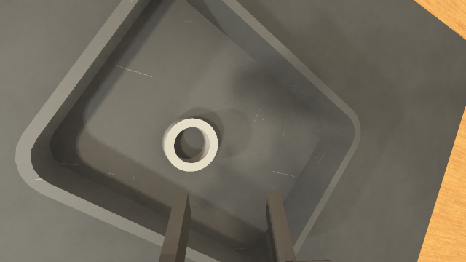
[request] If the jaws kept going straight ahead, would they pass within 1.8 inches of the roll of tape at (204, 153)?
[reply] No
[request] How much more must the gripper move forward for its fingers to be level with the spot at (89, 148)? No need to be exact.
[reply] Roughly 4 inches ahead of the tips.
[request] does the tray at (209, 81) fall within 5 inches of gripper tips
[reply] No
[request] which way in the cam pic up or down so the jaws face the spot at (285, 68)
[reply] Shift up.
